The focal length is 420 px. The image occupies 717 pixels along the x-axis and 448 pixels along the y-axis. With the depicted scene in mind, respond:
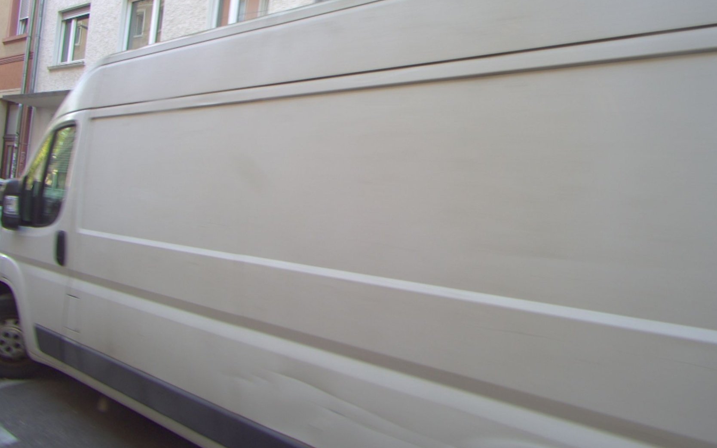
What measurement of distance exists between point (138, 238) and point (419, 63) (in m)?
1.78

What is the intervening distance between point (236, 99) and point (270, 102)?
24 centimetres

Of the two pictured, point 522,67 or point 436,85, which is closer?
point 522,67

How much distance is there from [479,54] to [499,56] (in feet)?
0.17

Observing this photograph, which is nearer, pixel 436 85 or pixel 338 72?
pixel 436 85

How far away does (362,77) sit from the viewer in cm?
164

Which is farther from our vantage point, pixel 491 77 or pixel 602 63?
pixel 491 77

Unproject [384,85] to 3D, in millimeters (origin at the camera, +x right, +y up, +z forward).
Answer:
(79, 423, 1342)

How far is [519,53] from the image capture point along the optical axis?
1.12 m

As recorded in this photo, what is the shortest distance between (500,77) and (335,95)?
1.99 feet

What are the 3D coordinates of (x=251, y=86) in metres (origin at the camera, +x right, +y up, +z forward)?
(-0.49, 0.61, 1.92)

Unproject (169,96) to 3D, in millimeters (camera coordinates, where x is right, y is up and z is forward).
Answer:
(-999, 652, 2205)

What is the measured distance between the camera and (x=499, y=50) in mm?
1120

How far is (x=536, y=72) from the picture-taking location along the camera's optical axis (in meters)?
1.32

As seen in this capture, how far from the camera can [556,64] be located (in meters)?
1.29

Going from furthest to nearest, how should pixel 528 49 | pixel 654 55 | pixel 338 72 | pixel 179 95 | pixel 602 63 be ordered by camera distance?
pixel 179 95
pixel 338 72
pixel 654 55
pixel 528 49
pixel 602 63

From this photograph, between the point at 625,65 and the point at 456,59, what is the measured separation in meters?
0.47

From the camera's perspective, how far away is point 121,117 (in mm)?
2421

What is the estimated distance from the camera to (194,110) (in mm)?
2117

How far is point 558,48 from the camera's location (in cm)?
108

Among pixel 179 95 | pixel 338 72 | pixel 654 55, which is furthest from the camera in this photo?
pixel 179 95

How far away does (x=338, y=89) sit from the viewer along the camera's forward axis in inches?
60.6

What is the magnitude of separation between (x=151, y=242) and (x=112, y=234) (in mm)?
382
